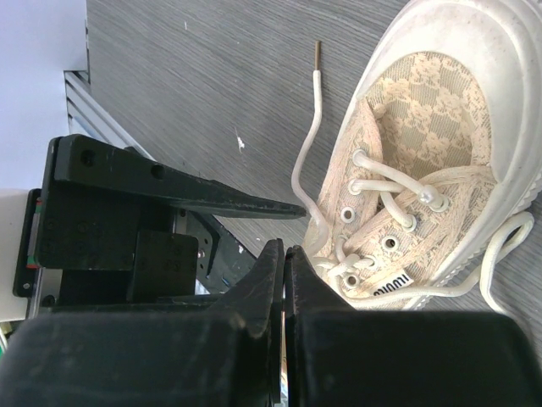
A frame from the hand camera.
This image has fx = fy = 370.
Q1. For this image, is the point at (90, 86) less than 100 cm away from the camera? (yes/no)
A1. Yes

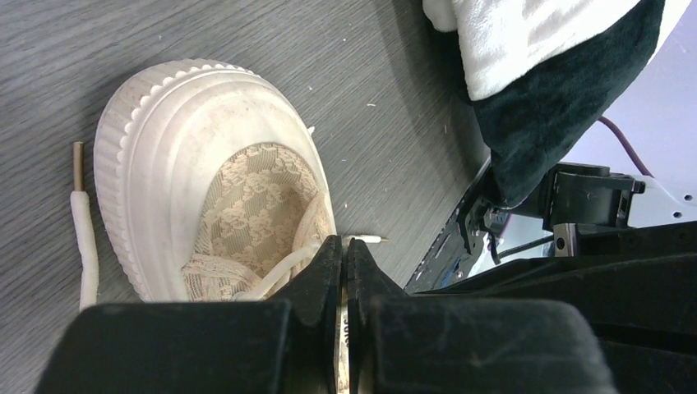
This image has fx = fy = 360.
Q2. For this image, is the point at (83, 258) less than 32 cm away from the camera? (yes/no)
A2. Yes

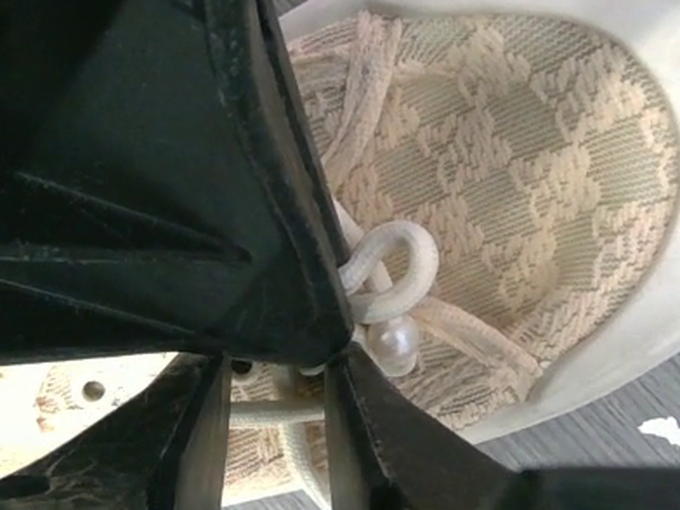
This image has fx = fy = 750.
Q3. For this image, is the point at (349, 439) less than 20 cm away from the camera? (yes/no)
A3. Yes

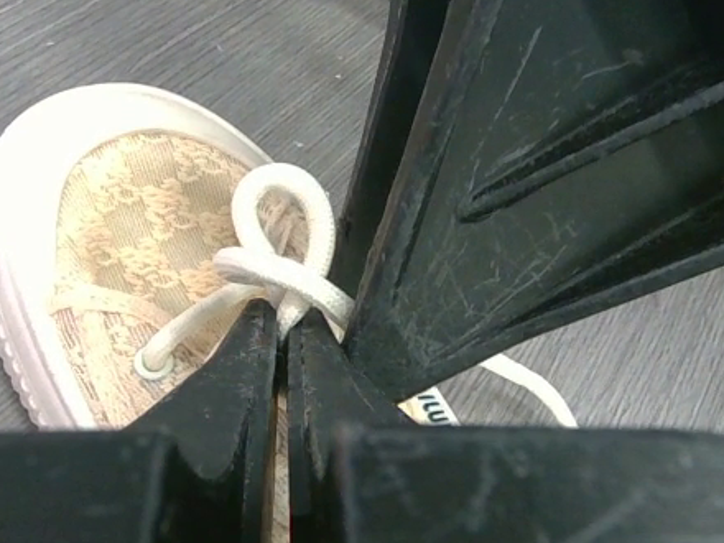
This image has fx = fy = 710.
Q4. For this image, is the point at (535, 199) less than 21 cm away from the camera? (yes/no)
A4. Yes

